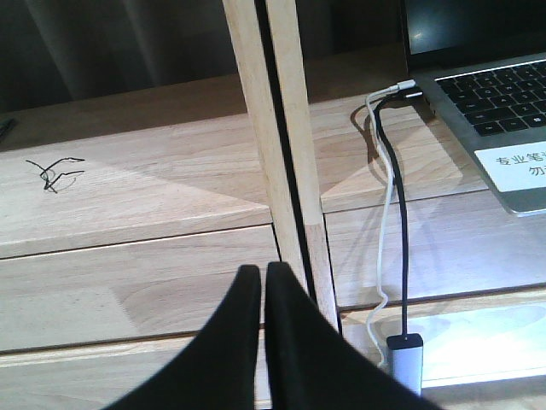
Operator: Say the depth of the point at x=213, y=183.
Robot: 396 mm
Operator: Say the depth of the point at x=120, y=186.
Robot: 426 mm
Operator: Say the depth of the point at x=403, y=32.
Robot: 462 mm
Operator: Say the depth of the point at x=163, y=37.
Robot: 671 mm
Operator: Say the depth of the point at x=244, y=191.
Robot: 375 mm
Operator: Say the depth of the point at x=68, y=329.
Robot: 467 mm
